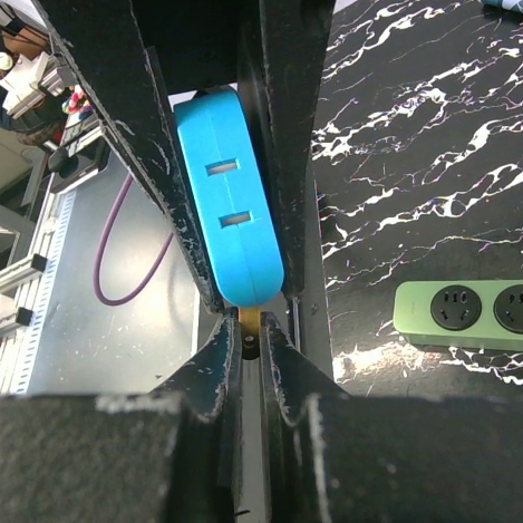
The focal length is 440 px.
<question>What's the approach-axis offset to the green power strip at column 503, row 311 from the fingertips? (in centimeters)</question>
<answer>9.1 cm</answer>
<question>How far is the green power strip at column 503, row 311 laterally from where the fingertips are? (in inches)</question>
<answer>7.1 in to the right</answer>
